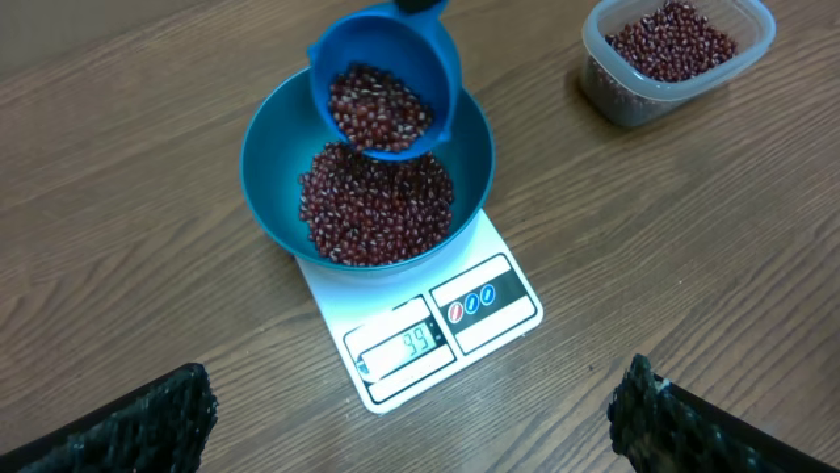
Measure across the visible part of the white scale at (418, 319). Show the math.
Physical size ≈ 15.3 cm
Edges: (333, 340), (509, 252)
Apparent size = sqrt((509 - 333)^2 + (340 - 252)^2) = 197 px
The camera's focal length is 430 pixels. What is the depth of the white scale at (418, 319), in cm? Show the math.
Depth = focal length * physical size / apparent size = 430 * 15.3 / 197 = 33.4 cm
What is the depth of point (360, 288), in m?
0.33
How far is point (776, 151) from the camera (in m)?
0.41
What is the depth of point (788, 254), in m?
0.37
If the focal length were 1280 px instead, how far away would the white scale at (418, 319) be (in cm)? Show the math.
Depth = focal length * physical size / apparent size = 1280 * 15.3 / 197 = 99.4 cm
